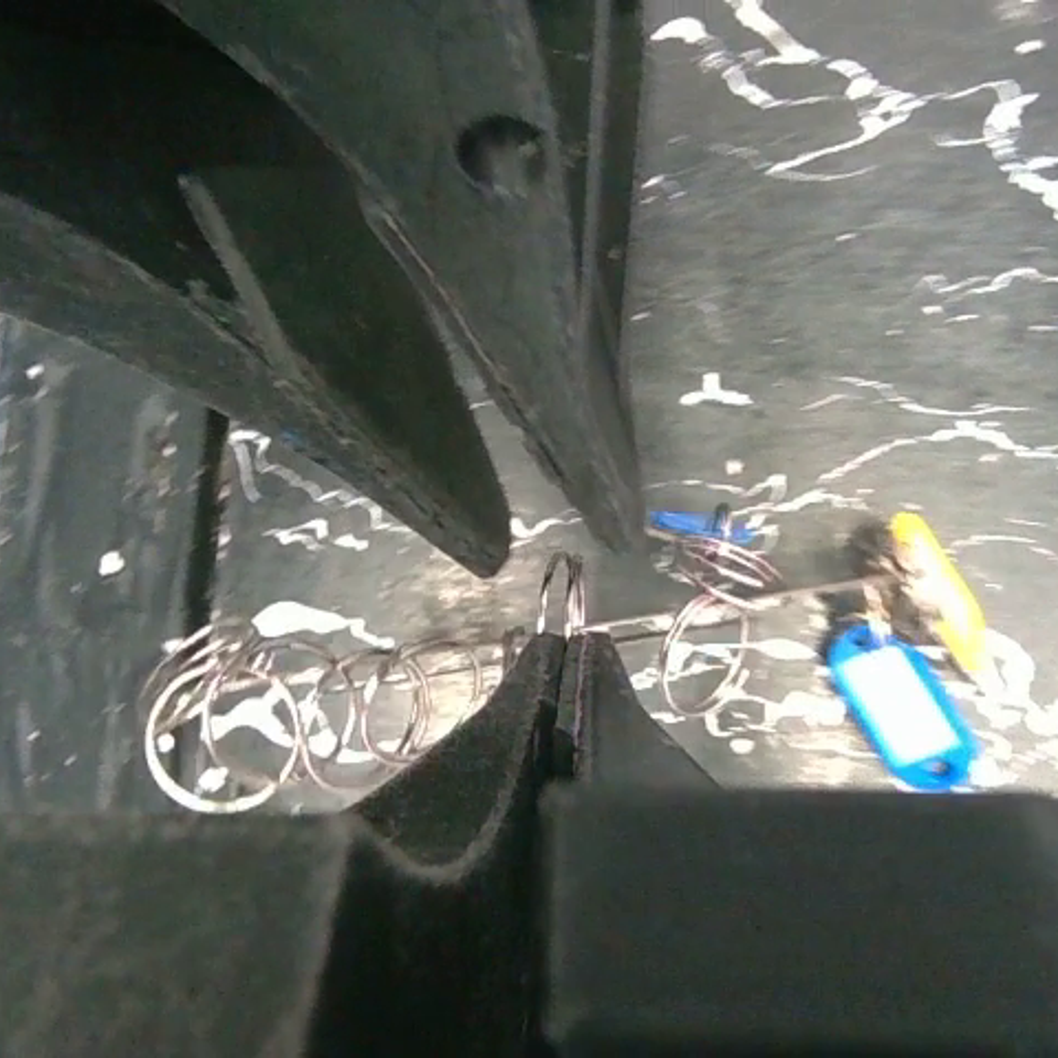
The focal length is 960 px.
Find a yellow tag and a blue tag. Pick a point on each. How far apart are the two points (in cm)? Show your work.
Yellow tag: pixel (935, 583), depth: about 23.8 cm
Blue tag: pixel (891, 688), depth: about 23.7 cm
Gap in the image plane: about 2.9 cm
Depth gap = 23.8 - 23.7 = 0.1 cm
Straight-line distance = sqrt(gap in the image plane^2 + depth gap^2) = sqrt(2.9^2 + 0.1^2) = 2.9 cm
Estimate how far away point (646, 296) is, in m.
0.256
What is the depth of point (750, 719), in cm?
24.6
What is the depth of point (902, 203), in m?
0.251
